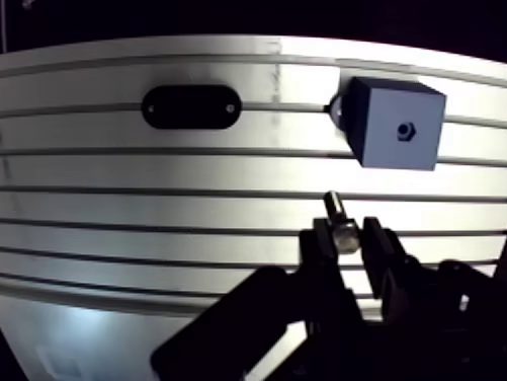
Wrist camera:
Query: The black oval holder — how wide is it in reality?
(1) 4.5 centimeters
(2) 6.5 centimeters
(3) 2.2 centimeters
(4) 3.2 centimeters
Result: (1)
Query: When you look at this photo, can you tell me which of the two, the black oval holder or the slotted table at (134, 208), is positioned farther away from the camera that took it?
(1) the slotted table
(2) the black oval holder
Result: (1)
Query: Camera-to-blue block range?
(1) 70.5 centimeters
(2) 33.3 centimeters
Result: (2)
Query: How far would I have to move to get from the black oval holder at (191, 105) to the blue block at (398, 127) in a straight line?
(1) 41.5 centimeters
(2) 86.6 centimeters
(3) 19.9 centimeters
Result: (3)
